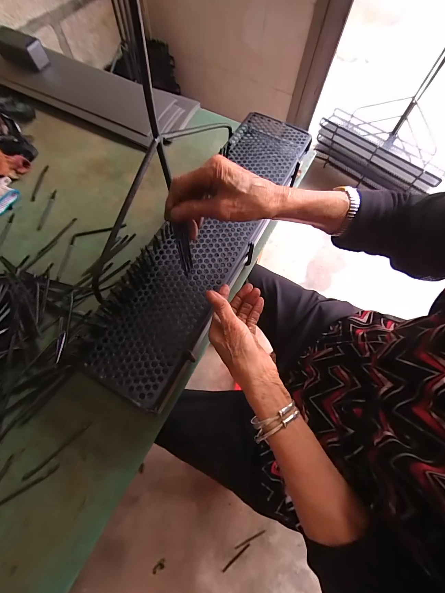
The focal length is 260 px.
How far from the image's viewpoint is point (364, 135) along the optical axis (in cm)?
130.1

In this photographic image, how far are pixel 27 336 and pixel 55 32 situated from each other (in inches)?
50.61

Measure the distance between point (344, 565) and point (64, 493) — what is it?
1.181ft

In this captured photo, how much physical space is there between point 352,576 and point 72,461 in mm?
368

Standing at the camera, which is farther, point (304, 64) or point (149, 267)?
point (304, 64)

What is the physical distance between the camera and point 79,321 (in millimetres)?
463

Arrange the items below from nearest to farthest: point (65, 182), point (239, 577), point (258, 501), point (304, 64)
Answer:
point (258, 501) < point (65, 182) < point (239, 577) < point (304, 64)

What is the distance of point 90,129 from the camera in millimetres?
659

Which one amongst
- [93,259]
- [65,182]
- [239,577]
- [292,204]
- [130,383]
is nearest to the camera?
[292,204]

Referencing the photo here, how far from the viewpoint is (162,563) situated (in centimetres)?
79.2

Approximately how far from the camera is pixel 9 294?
46.1 centimetres

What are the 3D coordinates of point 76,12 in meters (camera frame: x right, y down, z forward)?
(-0.569, -1.106, 1.011)

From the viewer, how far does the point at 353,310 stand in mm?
510

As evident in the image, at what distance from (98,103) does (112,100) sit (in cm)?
5.0

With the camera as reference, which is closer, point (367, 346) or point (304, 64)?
point (367, 346)

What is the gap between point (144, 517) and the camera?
844mm

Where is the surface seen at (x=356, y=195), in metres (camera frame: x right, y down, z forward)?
(0.176, -0.133, 0.342)

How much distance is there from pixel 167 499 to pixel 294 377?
73.4 cm

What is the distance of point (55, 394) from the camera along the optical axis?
41.0cm

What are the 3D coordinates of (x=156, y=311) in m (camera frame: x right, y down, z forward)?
(-0.097, 0.021, 0.382)

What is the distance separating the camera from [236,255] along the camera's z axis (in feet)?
1.403

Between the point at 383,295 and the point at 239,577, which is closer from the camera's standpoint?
the point at 239,577

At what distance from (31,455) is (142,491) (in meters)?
0.642
